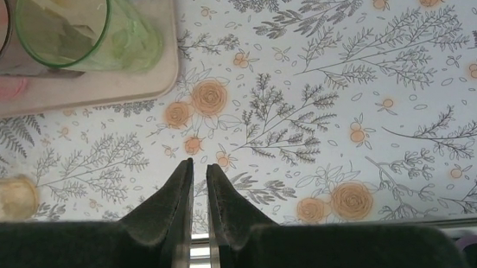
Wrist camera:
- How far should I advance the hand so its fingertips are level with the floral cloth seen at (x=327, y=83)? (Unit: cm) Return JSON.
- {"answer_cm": 17.5}
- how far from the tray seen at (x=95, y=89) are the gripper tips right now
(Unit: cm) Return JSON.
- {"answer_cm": 29.1}
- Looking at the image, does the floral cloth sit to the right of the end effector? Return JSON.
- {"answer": true}
